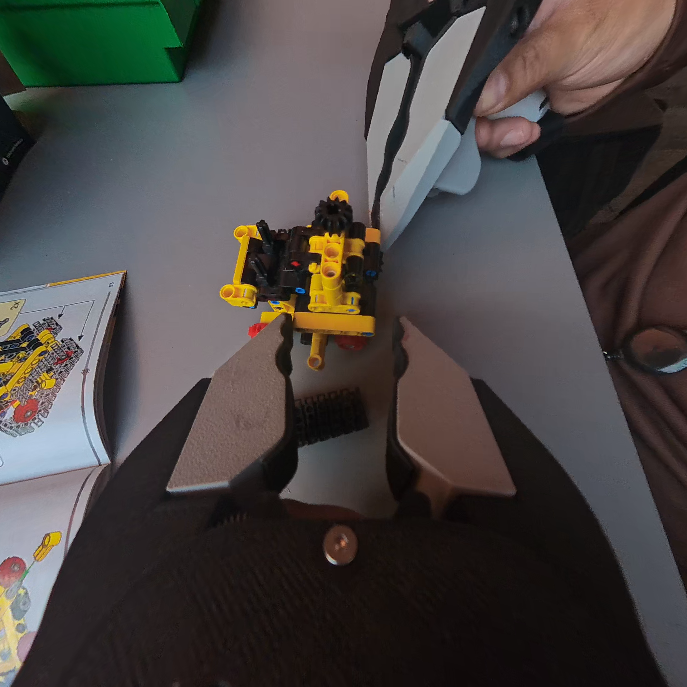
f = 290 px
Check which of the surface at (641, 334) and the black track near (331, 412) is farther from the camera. surface at (641, 334)
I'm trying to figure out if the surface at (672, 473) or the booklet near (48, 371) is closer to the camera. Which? booklet near (48, 371)
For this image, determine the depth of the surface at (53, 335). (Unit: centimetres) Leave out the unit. 16.3
